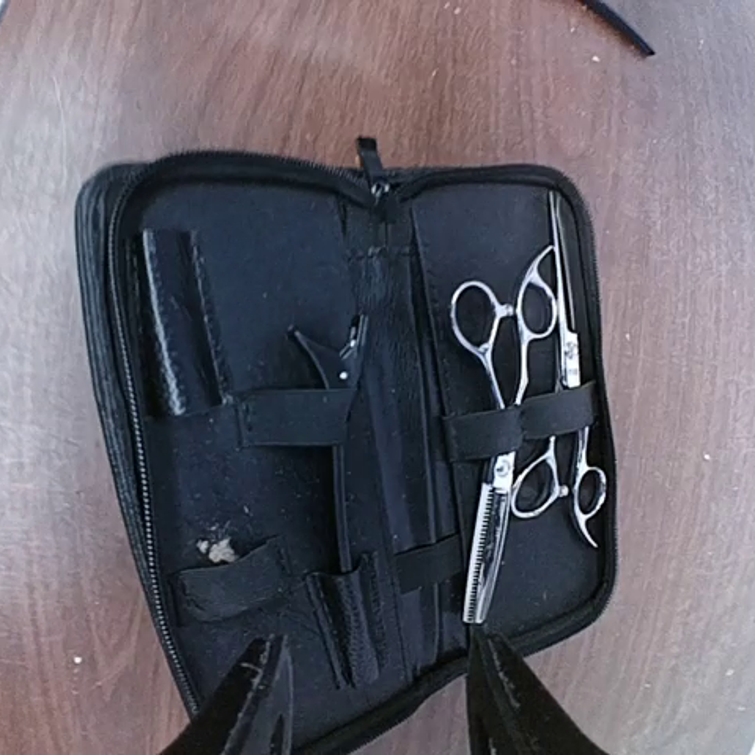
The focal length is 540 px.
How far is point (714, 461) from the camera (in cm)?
29.5
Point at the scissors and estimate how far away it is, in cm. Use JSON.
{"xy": [585, 496], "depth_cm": 23.2}
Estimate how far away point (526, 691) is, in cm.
6.9
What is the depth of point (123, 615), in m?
0.169
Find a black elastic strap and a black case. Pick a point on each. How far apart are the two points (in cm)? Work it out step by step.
Black elastic strap: pixel (274, 417), depth ≈ 16.4 cm
Black case: pixel (214, 252), depth ≈ 15.7 cm
Difference across the image ≈ 5.4 cm
Depth difference = 16.4 - 15.7 = 0.7 cm
Straight-line distance = √(difference across the image² + depth difference²) = √(5.4² + 0.7²) = 5.4 cm
